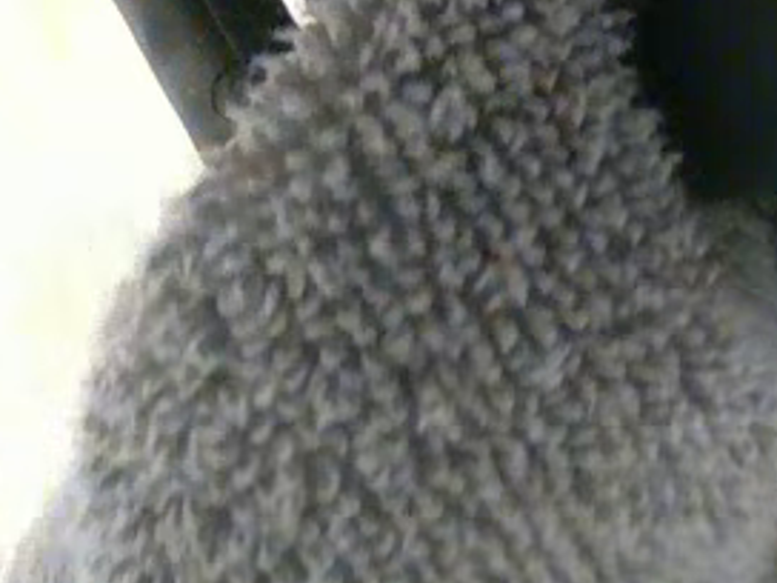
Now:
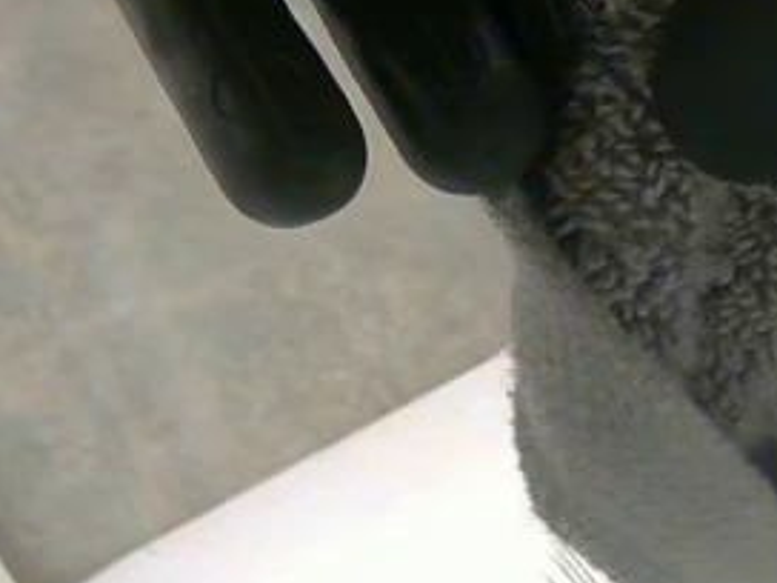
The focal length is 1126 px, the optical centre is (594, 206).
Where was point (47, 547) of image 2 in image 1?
out of view
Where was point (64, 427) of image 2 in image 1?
out of view
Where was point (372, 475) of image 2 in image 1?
out of view
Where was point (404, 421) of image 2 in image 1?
out of view
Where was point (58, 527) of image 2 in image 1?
out of view
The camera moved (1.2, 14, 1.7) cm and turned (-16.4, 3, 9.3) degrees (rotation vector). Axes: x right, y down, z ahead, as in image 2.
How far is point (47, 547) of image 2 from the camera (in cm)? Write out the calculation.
Match in image 1: out of view, so can't triangulate
Depth ≈ 65.1 cm
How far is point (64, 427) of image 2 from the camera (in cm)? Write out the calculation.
Match in image 1: out of view, so can't triangulate
Depth ≈ 64.8 cm
